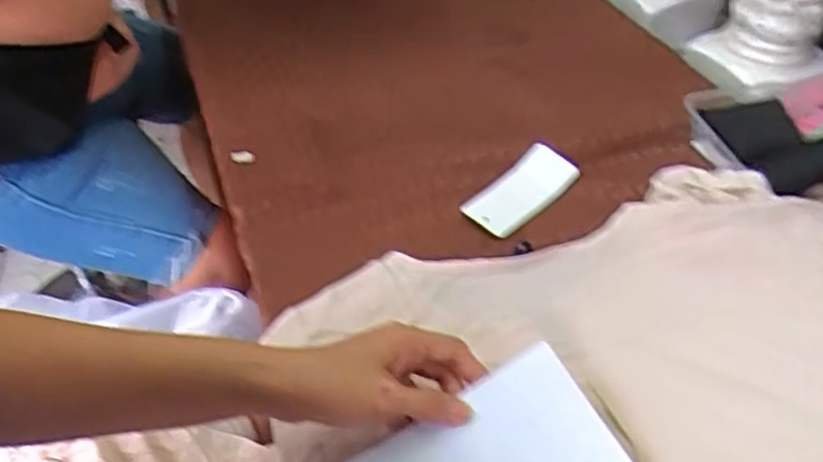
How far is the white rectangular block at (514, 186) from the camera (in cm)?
63.5
